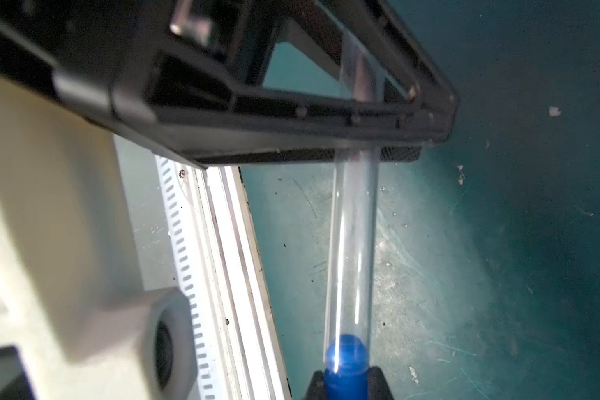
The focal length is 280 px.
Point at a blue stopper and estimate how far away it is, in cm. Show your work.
Pixel: (347, 382)
Edge pixels: (324, 379), (366, 380)
Apparent size = √((366 - 324)² + (380 - 379)²) = 42 px
Actual size ≈ 1.3 cm
Depth = focal length · actual size / apparent size = 280 · 1.3 / 42 = 8.7 cm
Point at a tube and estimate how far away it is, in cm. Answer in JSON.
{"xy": [352, 235], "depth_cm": 8.9}
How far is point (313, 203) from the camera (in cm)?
24.9
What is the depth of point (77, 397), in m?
0.057
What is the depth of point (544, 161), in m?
0.168
